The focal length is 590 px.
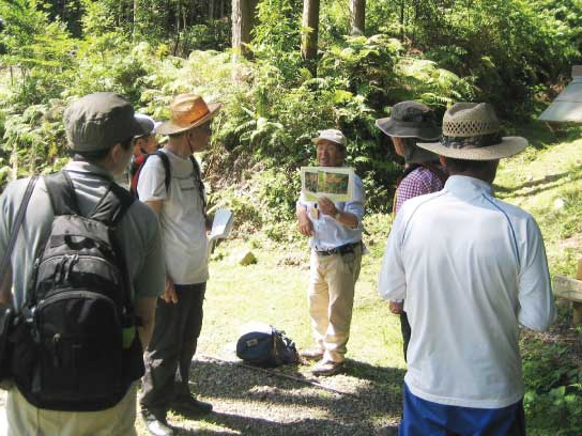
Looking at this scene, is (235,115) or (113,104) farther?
(235,115)

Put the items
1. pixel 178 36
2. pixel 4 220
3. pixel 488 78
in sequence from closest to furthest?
1. pixel 4 220
2. pixel 488 78
3. pixel 178 36

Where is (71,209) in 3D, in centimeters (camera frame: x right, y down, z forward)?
(-86, -3, 235)

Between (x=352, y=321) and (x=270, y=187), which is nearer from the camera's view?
(x=352, y=321)

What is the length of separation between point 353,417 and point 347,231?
5.03 feet

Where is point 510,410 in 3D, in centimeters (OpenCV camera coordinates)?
(91, 80, 244)

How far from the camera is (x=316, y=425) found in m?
4.48

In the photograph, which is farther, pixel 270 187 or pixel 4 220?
pixel 270 187

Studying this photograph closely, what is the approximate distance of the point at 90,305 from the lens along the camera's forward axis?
7.09 feet

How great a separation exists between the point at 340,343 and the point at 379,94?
21.5 feet

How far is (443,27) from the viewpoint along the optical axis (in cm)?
1330

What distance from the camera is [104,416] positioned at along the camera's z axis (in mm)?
2347

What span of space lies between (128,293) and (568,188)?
29.0 feet

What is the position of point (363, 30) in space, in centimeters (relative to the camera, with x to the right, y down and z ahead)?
(137, -355, 1120)

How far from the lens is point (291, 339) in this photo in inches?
239

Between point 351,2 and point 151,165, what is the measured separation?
27.6ft

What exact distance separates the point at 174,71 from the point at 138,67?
5.10 ft

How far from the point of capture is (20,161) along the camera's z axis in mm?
13470

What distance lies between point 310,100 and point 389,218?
2462mm

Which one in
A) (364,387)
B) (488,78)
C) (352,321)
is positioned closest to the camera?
(364,387)

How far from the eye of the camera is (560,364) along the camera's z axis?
4960 millimetres

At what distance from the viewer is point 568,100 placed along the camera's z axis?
5548 mm

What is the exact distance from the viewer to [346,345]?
568 cm
